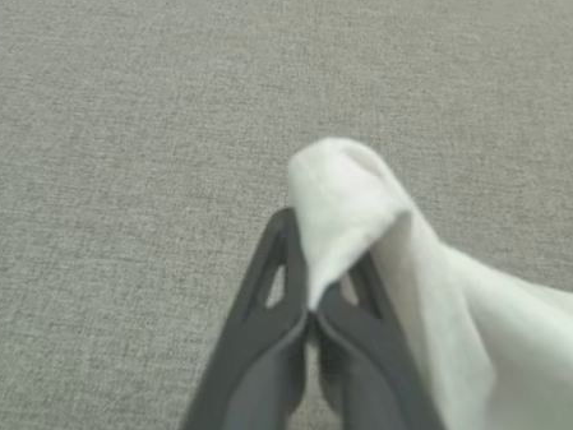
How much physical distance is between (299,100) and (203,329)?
0.11 m

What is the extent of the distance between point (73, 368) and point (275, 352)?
119mm

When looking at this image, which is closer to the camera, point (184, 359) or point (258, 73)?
point (184, 359)

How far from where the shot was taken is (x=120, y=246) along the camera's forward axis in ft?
0.66

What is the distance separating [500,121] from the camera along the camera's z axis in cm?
25.7

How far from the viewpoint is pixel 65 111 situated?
24.5 centimetres

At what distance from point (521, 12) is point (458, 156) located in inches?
5.77

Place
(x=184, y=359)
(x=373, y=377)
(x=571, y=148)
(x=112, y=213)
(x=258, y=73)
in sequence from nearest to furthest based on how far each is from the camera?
(x=373, y=377) < (x=184, y=359) < (x=112, y=213) < (x=571, y=148) < (x=258, y=73)

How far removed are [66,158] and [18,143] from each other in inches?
0.84

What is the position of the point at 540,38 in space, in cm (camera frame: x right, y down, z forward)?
(12.9, -9.0, 31.0)

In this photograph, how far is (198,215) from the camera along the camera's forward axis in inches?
8.36

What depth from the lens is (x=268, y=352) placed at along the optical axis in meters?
0.07

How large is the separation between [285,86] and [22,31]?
12.8 centimetres

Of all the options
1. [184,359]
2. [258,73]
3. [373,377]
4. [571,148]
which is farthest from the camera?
[258,73]

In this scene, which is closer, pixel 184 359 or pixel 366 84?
pixel 184 359

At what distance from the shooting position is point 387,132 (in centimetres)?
24.7

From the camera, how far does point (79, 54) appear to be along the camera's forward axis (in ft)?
0.90

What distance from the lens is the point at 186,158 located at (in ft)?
0.75

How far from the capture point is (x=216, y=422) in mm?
66

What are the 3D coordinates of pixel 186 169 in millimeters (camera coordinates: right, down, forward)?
(-36, -17, 226)

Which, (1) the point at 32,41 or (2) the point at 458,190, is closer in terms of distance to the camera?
(2) the point at 458,190

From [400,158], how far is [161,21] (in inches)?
5.52

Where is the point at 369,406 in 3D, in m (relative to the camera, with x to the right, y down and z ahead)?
(0.009, 0.021, 0.070)
